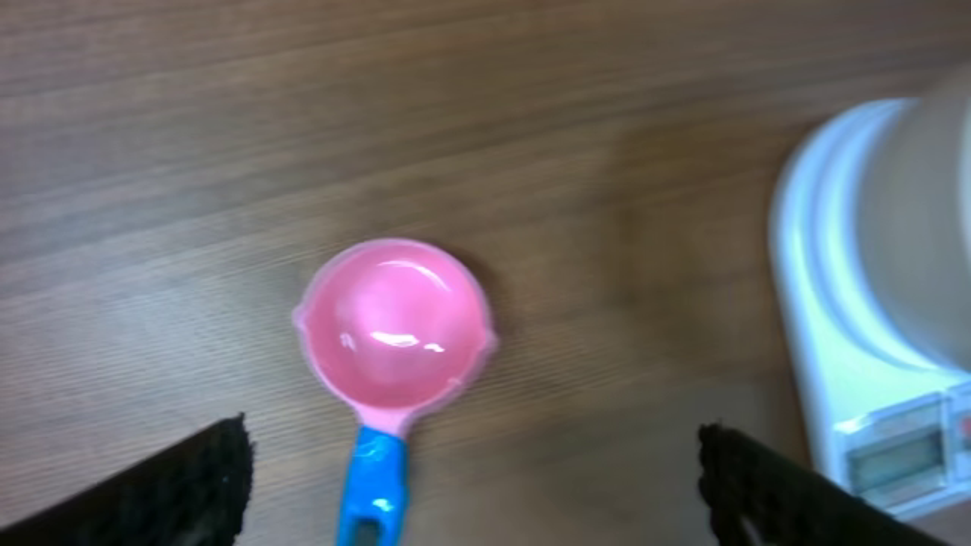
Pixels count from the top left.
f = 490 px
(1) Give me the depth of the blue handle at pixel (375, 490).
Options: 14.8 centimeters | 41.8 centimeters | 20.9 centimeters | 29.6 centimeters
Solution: 20.9 centimeters
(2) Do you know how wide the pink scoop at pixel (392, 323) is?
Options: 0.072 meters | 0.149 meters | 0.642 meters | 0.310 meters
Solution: 0.072 meters
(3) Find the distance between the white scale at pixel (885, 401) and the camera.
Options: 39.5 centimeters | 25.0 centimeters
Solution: 25.0 centimeters
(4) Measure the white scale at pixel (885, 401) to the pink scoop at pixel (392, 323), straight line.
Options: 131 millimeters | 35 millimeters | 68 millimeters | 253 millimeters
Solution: 253 millimeters
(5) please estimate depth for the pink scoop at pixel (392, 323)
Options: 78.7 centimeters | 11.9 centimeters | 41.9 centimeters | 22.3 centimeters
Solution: 22.3 centimeters
